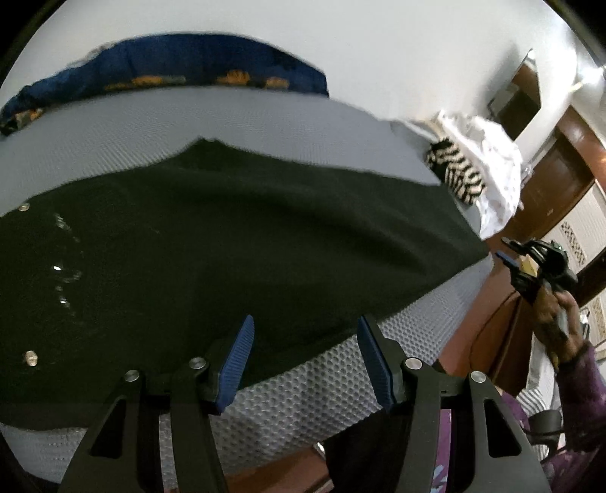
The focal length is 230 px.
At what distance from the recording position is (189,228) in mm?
154

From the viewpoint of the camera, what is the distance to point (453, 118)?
85.4 centimetres

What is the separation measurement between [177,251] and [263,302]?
70mm

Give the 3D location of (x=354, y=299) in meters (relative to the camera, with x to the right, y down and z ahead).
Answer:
(0.042, 0.036, 0.192)

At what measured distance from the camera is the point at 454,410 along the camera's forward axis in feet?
0.20

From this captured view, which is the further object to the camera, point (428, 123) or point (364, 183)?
point (428, 123)

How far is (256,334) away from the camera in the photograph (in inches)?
5.73

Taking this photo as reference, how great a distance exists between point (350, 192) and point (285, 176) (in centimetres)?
8.3

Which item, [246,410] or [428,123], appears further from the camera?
[428,123]

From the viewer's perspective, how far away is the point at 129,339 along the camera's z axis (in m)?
0.10

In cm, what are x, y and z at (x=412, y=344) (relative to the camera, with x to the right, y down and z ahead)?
(10.2, 8.3, 19.4)

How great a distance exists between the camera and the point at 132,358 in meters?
0.10

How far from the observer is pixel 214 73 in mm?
328

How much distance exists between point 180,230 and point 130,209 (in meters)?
0.04

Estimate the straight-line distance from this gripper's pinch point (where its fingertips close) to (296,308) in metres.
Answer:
0.04

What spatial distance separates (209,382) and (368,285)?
16.6 cm

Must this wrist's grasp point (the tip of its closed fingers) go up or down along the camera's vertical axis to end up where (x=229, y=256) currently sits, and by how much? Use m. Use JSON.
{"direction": "up", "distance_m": 0.035}

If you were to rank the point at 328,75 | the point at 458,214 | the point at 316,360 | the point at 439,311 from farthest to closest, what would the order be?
the point at 328,75 → the point at 458,214 → the point at 439,311 → the point at 316,360

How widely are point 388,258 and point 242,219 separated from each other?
150 mm

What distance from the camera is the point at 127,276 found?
11.9 cm

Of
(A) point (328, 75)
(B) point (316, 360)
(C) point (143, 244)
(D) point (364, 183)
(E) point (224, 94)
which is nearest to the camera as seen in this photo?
(C) point (143, 244)

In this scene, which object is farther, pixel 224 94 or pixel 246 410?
pixel 224 94

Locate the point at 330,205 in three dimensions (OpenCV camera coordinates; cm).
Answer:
(2.3, -4.7, 20.7)

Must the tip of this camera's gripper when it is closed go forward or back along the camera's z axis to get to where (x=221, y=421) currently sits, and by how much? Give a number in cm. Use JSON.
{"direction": "back", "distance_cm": 2.1}

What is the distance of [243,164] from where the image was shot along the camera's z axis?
0.22 meters

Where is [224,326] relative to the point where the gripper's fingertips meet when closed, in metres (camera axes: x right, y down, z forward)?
(-0.051, 0.009, 0.008)
